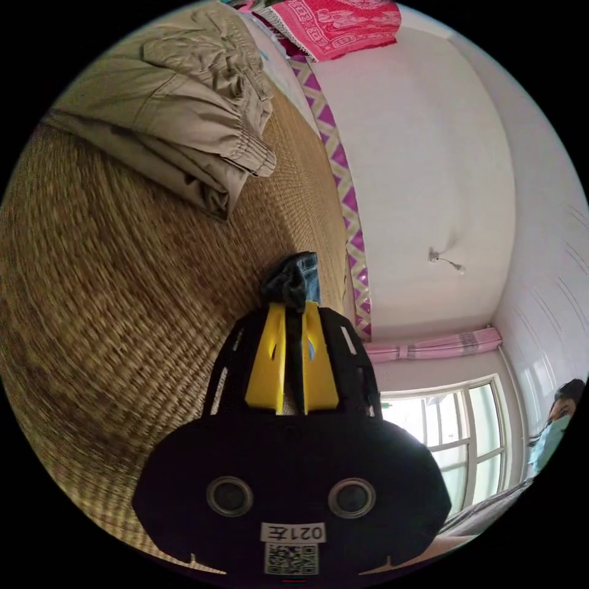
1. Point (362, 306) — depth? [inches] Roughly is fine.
approximately 93 in
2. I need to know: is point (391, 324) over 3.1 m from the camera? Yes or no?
no
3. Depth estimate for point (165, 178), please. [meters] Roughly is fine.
approximately 0.09 m
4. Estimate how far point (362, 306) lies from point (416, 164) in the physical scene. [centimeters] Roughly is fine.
approximately 189 cm
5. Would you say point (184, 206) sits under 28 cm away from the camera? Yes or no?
yes
